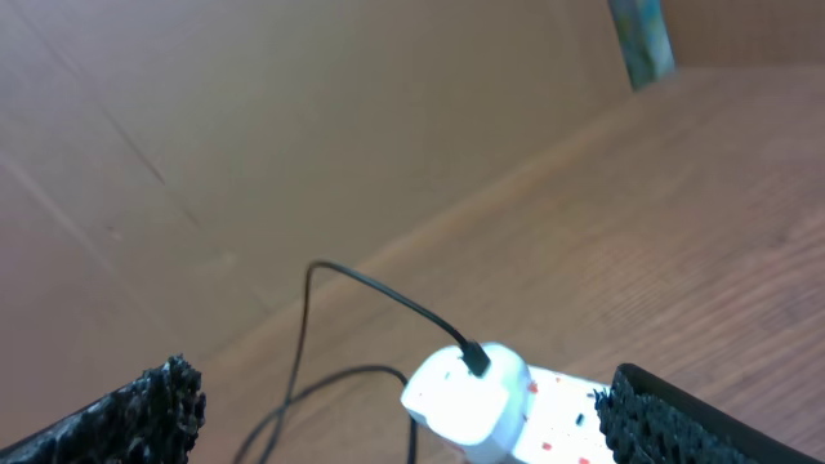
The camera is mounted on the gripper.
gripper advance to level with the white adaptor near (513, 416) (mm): 108
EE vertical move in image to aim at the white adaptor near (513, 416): down
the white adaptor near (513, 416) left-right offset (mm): right by 61
